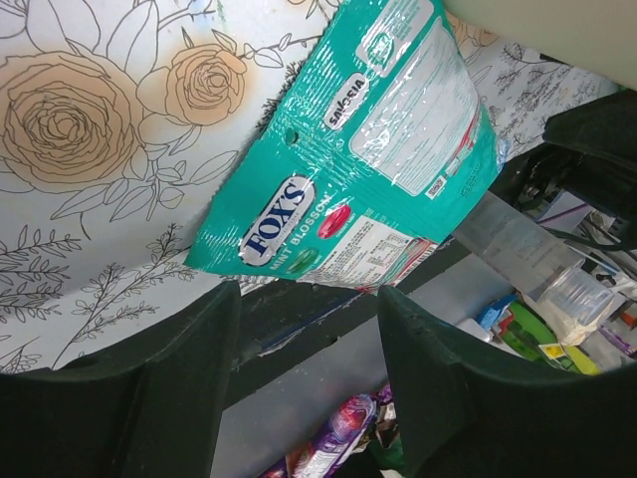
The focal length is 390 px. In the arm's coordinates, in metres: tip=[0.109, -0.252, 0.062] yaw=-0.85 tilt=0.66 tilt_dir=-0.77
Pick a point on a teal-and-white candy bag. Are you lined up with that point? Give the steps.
Teal-and-white candy bag: at (374, 156)
Where the gripper would land if it went straight down: (268, 247)
Gap right in the picture ≈ 0.050 m
Gap up in the picture ≈ 0.028 m
Picture right, in the arm's axes = (cos(yaw), sin(yaw)) = (cos(-0.85), sin(-0.85)) = (0.660, -0.751)
Picture up, in the arm's axes = (-sin(yaw), cos(yaw)) = (0.751, 0.660)
Move = gap right × picture right + gap up × picture up = 0.050 × (0.660, -0.751) + 0.028 × (0.751, 0.660) = (0.054, -0.019) m
New position = tip + move = (0.109, -0.252) + (0.054, -0.019) = (0.163, -0.271) m
Distance to move = √(0.054² + (-0.019)²) = 0.057 m
Lined up (within 0.02 m)? 0.057 ≥ 0.02, so no
